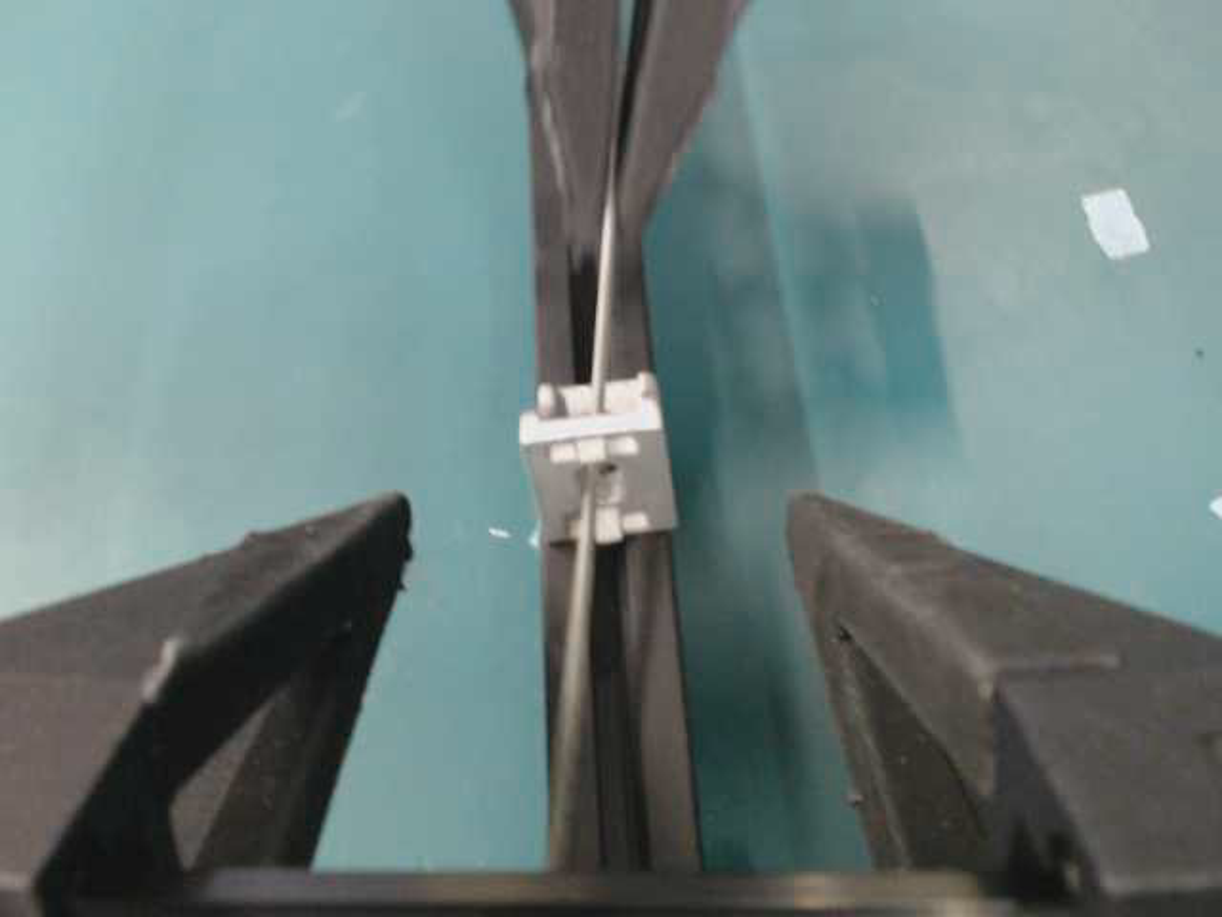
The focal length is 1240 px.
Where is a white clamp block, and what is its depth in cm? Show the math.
Pixel: (566, 438)
Edge pixels: (529, 470), (667, 451)
Size in the image = sqrt((667 - 529)**2 + (470 - 451)**2) = 139 px
Real size ~ 1.9 cm
Distance = focal length * real size / size in the image = 1240 * 1.9 / 139 = 16.9 cm
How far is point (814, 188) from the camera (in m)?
0.273
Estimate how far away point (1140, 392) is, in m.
0.234
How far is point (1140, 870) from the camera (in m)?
0.062
